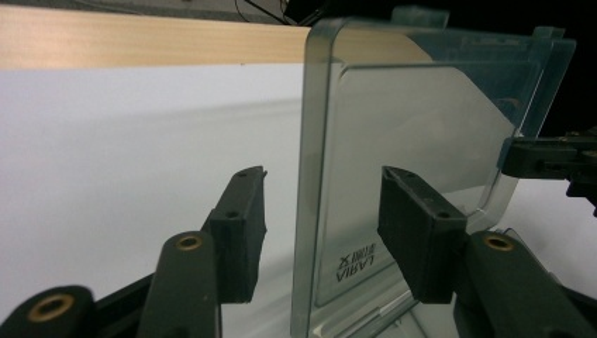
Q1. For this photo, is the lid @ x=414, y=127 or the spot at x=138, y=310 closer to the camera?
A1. Looks like the spot at x=138, y=310.

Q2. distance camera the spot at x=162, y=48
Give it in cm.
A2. Its depth is about 28.2 cm.

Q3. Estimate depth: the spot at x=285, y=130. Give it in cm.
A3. The depth is 26.1 cm.

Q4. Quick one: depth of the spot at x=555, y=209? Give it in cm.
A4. Depth: 37.5 cm.

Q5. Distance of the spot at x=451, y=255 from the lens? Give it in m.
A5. Estimated at 0.073 m.

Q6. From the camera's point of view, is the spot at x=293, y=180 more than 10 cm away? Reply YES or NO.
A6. YES

